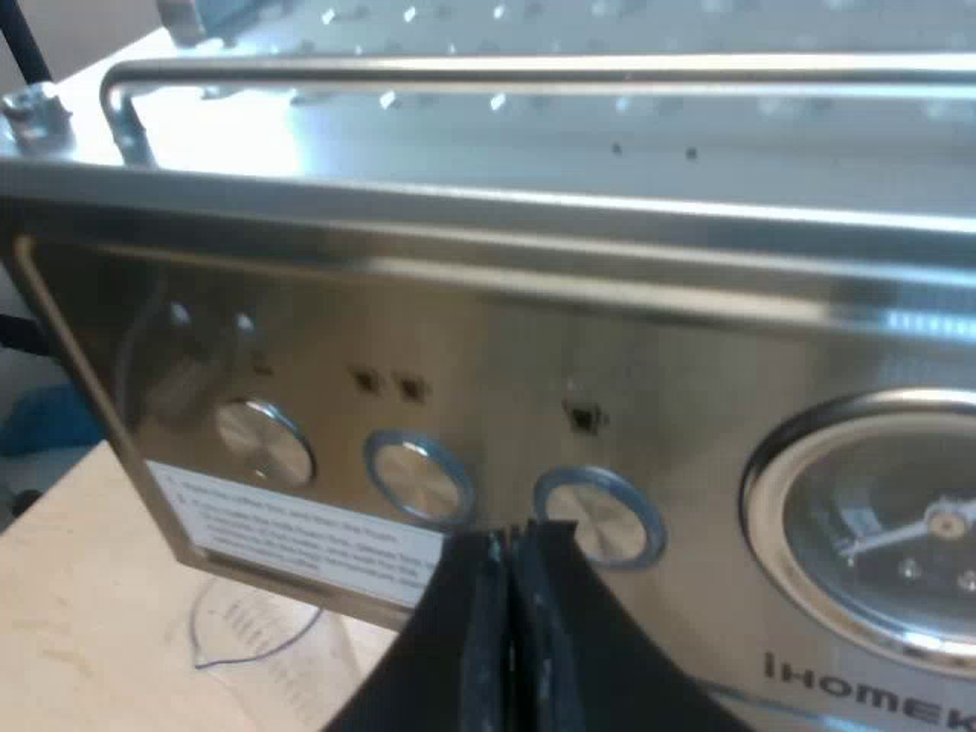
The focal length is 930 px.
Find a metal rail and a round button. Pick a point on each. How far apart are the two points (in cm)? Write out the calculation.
Metal rail: at (534, 69), depth ≈ 11.7 cm
Round button: at (600, 519), depth ≈ 13.2 cm
Difference across the image ≈ 5.9 cm
Depth difference = 13.2 − 11.7 = 1.5 cm
Straight-line distance = √(difference across the image² + depth difference²) = √(5.9² + 1.5²) = 6.1 cm
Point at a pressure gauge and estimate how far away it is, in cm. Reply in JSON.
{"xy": [902, 534], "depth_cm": 11.5}
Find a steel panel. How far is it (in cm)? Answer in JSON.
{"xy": [534, 351], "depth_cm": 11.7}
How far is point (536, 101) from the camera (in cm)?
12.5
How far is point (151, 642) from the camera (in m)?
0.49
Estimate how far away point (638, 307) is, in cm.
10.6
